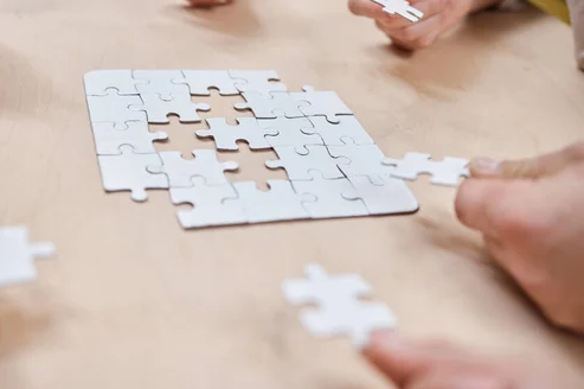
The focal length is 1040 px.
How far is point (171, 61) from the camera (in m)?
0.66
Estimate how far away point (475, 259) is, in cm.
51.7
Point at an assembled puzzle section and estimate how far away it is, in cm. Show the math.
Location: (276, 127)
Opposite edges: (89, 113), (416, 201)
Size in the image = sqrt((416 - 89)^2 + (201 - 113)^2) = 339 px
Physical size: about 18.3 cm
Distance from the camera = focal length * physical size / size in the image = 1040 * 18.3 / 339 = 56.1 cm
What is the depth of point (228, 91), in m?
0.62
